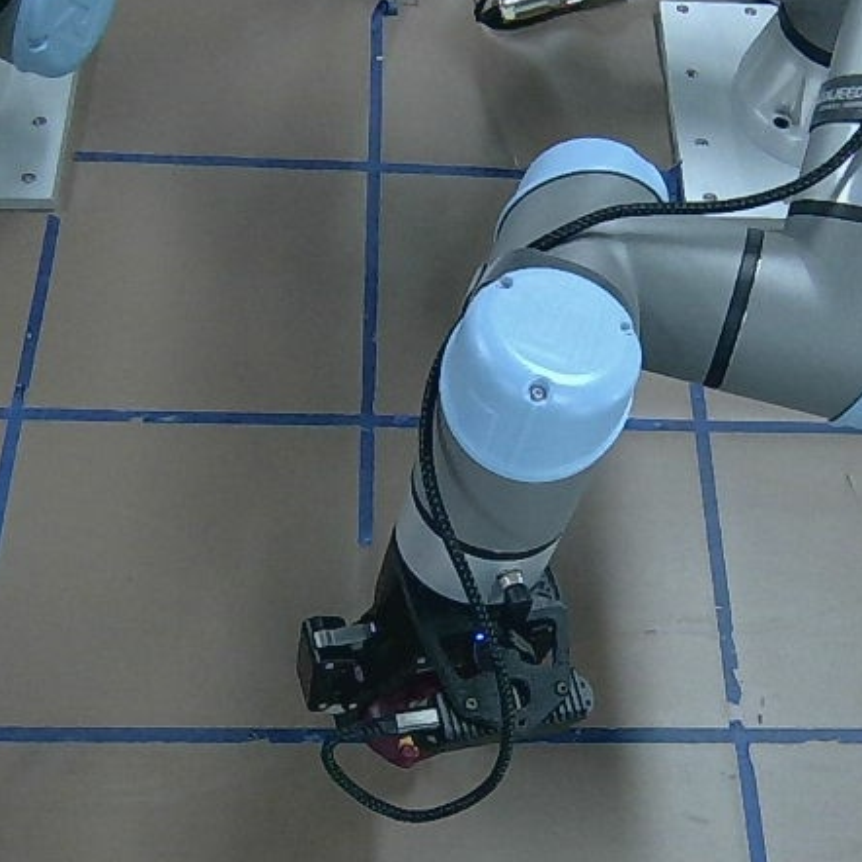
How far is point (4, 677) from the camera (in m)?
0.863
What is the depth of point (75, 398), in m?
0.969
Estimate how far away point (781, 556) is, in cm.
93.3
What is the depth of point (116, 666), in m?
0.870
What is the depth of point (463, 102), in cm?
114.0
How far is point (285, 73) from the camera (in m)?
1.144
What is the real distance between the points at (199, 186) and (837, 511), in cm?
55.2
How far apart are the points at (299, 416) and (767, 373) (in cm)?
44.6
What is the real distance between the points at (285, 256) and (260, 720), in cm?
37.6
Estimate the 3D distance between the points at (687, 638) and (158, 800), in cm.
35.3
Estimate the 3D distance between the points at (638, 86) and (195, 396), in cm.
47.3
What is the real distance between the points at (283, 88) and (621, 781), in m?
0.653
